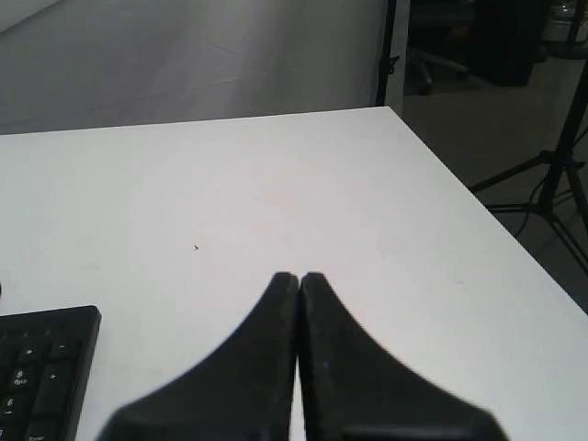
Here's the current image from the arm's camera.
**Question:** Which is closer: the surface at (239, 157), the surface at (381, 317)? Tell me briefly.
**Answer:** The surface at (381, 317), it seems.

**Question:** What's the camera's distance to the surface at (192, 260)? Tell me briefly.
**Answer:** About 39 cm from the camera.

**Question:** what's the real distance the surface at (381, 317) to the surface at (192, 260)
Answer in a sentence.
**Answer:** That's roughly 16 cm.

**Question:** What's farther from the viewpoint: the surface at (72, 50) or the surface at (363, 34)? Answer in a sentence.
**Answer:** The farther one is the surface at (363, 34).

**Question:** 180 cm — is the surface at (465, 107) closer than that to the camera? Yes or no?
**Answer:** no

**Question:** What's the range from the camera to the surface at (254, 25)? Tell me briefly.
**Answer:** Around 95 cm.

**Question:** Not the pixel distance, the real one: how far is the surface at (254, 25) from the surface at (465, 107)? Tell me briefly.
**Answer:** Estimated: 192 cm.

